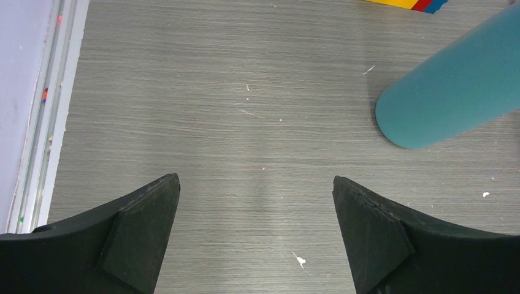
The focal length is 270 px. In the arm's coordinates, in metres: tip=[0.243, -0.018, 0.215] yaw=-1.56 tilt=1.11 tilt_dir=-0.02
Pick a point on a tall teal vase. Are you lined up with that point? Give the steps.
Tall teal vase: pixel (459, 90)
Going straight down, the gripper lands at: (247, 198)
Gap right in the image ≈ 0.193 m
Gap up in the image ≈ 0.092 m
Image right, in the arm's axes = (cos(yaw), sin(yaw)) = (cos(-1.56), sin(-1.56)) = (0.011, -1.000)
Image up, in the arm's axes = (-sin(yaw), cos(yaw)) = (1.000, 0.011)
Move = gap right · image right + gap up · image up = 0.193 · (0.011, -1.000) + 0.092 · (1.000, 0.011) = (0.094, -0.192) m
New position = tip + move = (0.243, -0.018) + (0.094, -0.192) = (0.337, -0.210) m
Length of the move = √(0.094² + (-0.192)²) = 0.214 m
Lined up (within 0.02 m)? 0.214 ≥ 0.02, so no
